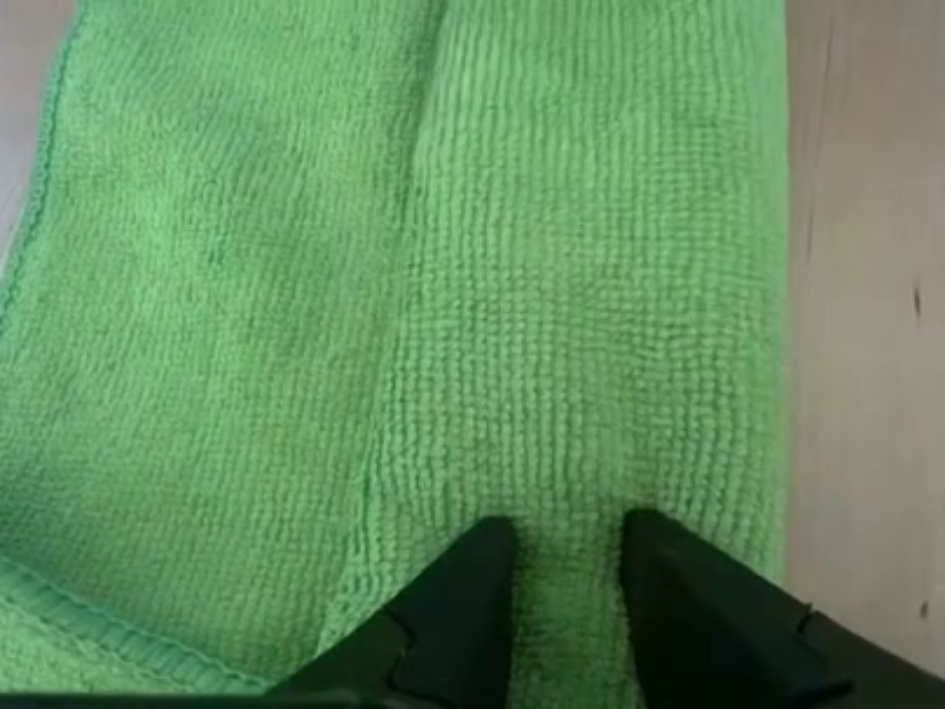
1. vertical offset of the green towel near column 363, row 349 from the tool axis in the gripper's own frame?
up: 23 mm
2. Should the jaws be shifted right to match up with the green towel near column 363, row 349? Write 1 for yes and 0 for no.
0
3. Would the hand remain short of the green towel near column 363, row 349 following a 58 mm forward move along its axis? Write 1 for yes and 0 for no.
0
